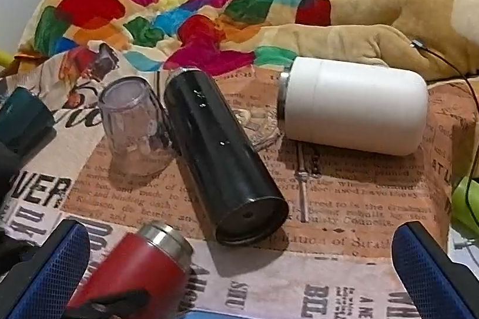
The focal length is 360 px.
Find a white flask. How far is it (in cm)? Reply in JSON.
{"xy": [350, 105], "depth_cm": 31.1}
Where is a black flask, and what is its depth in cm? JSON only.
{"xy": [225, 155], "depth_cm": 29.5}
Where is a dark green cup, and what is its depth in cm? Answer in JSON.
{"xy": [19, 111], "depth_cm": 39.1}
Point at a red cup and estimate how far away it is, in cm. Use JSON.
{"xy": [136, 279], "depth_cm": 21.9}
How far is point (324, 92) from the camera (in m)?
0.32
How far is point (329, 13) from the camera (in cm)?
74.3
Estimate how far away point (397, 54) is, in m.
0.61
